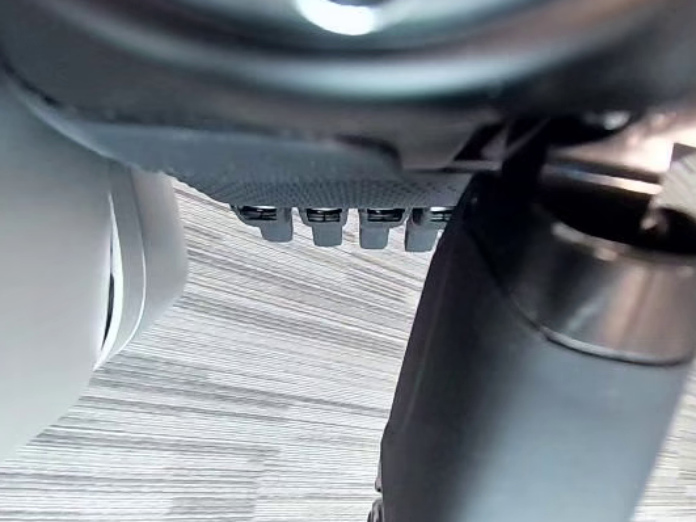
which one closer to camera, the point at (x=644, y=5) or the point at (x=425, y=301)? the point at (x=644, y=5)
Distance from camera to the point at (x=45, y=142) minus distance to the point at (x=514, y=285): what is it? 2.2 cm
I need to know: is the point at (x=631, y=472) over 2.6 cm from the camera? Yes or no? yes
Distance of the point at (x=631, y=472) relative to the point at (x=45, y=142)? 10.4 cm
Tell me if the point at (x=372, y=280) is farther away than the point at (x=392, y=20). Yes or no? yes
